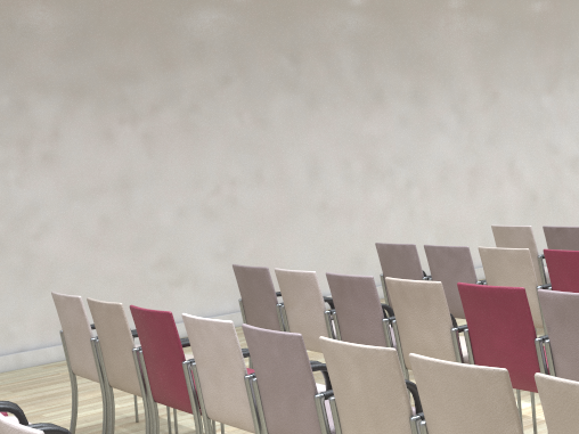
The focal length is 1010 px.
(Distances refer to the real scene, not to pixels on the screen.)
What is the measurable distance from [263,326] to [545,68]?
6961 millimetres

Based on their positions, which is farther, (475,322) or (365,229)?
(365,229)

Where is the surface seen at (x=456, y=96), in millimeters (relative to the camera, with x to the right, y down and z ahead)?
(1912, -1381, 11423)

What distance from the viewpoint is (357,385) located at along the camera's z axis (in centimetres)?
372

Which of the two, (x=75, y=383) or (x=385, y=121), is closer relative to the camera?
(x=75, y=383)

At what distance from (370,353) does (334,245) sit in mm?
6891

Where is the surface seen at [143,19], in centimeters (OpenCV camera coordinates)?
(-134, -181, 927)

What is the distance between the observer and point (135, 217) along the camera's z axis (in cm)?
926

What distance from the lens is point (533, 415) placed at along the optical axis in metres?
5.32

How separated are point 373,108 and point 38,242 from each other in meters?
3.86

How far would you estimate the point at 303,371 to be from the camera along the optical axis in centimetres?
401

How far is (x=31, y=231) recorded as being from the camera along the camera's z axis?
28.7ft

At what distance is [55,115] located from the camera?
8832 mm

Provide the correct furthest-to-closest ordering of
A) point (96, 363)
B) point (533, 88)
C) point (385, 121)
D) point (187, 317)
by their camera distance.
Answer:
point (533, 88)
point (385, 121)
point (96, 363)
point (187, 317)

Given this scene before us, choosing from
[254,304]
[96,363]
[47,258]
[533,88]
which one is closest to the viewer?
[96,363]

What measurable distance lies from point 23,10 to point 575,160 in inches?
280

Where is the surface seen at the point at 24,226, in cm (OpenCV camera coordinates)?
(-222, 7, 870)

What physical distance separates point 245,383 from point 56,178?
487 centimetres

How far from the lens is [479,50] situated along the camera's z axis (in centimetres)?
1162

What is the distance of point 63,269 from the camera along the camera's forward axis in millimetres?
8898

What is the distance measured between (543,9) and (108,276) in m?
6.45

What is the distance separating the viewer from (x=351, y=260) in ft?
34.8

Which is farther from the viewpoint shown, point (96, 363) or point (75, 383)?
point (75, 383)
